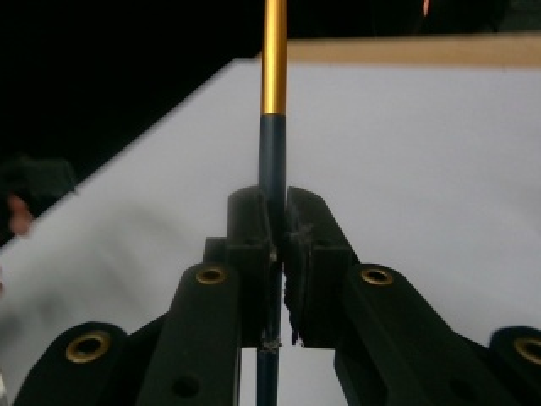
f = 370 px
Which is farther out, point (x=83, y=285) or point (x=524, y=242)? Point (x=83, y=285).
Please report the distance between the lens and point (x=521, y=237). 24.1 centimeters.
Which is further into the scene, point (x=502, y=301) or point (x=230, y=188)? Point (x=230, y=188).
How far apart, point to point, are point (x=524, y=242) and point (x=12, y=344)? 42.0 centimeters.
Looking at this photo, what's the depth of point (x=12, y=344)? 32.3 centimeters.
